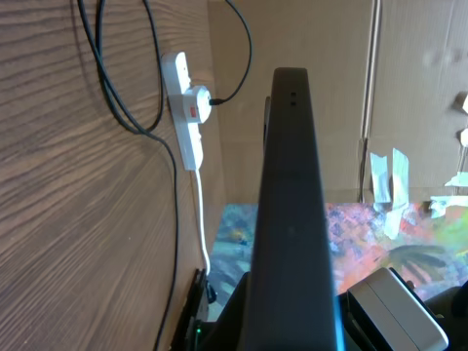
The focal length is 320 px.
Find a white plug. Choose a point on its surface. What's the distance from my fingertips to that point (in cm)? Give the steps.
Where the fingertips would meet: pixel (263, 288), depth ≈ 9.5 cm
White plug: pixel (189, 98), depth ≈ 50.0 cm
Forward = object depth - fingertip depth = 50.0 - 9.5 = 40.5 cm
Right of the fingertips ≈ -12.1 cm
Down from the fingertips ≈ -15.6 cm
Total distance = sqrt(forward^2 + right^2 + down^2) = sqrt(40.5^2 + (-12.1)^2 + (-15.6)^2) = 45.1 cm
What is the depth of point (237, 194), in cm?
105.5
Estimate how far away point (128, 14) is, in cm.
37.3
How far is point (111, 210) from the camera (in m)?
0.33
